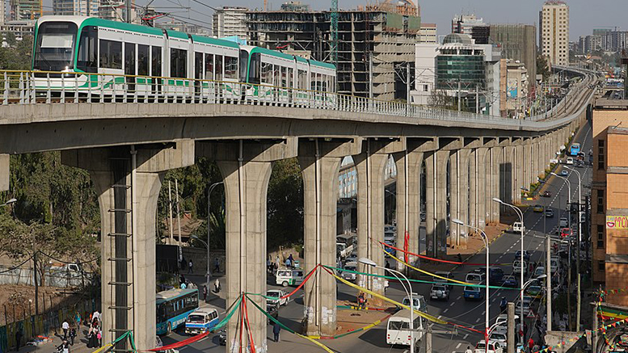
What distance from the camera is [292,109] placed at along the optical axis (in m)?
58.0

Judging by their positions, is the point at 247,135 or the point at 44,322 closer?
the point at 247,135

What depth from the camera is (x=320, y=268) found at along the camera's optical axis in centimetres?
6851

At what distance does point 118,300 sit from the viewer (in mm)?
44135

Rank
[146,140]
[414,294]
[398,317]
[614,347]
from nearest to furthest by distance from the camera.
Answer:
[146,140] < [614,347] < [398,317] < [414,294]

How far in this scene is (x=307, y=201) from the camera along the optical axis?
224 ft

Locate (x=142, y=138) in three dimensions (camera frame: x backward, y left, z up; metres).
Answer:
(-43.10, 6.66, 1.48)

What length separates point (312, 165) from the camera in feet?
230

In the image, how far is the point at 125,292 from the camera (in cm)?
4385

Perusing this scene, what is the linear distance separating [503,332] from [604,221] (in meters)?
9.27

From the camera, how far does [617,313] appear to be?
56.4 meters

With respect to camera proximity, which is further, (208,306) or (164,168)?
(208,306)

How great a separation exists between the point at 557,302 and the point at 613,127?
13.8 metres

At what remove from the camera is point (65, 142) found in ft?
122

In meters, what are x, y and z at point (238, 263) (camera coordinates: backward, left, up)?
(-57.04, 3.85, -4.46)

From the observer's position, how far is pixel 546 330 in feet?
216

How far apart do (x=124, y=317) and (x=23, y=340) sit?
894 inches

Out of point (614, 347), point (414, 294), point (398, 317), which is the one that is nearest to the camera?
point (614, 347)

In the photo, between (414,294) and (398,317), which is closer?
(398,317)

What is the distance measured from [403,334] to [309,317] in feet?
23.5

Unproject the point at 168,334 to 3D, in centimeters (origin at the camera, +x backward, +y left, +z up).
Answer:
(-6679, 875, -949)

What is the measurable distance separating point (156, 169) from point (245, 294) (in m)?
13.4

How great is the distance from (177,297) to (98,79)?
30.0m
